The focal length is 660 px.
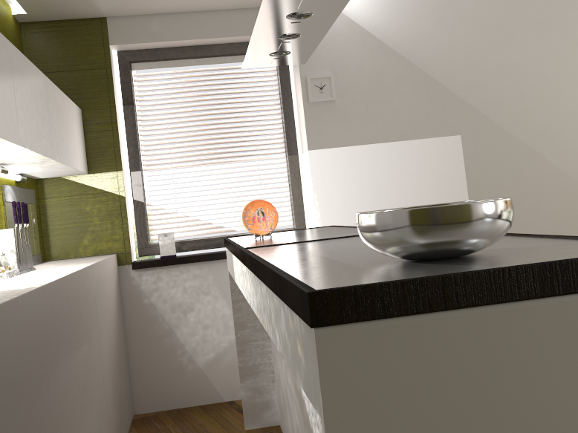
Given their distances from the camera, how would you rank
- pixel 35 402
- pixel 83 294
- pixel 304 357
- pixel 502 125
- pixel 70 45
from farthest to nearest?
pixel 502 125 > pixel 70 45 > pixel 83 294 > pixel 35 402 > pixel 304 357

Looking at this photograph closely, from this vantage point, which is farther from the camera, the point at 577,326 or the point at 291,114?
the point at 291,114

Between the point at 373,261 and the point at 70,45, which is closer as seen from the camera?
the point at 373,261

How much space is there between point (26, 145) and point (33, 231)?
142 cm

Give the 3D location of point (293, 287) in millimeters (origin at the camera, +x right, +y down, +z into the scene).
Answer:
(8, 118, 1100)

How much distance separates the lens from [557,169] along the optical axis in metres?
4.73

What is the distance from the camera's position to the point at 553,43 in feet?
15.5

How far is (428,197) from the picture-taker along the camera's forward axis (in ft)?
15.1

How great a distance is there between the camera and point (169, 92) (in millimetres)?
4648

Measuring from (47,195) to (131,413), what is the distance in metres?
1.53

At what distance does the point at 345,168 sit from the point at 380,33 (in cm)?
97

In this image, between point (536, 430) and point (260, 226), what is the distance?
2.29 metres

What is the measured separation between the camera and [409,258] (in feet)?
4.17

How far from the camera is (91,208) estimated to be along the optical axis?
4.38m

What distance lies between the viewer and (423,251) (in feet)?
4.02

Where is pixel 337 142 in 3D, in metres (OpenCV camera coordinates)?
(0.33, -0.50, 4.50)

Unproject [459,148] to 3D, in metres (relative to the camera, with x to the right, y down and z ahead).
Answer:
(1.20, -0.48, 4.62)

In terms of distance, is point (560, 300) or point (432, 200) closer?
point (560, 300)

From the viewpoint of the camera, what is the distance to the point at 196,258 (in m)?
4.42

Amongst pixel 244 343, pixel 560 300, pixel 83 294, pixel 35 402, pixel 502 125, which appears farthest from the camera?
pixel 502 125

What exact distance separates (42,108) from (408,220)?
8.15ft

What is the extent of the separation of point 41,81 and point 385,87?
2.32 metres

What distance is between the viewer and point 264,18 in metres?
2.48
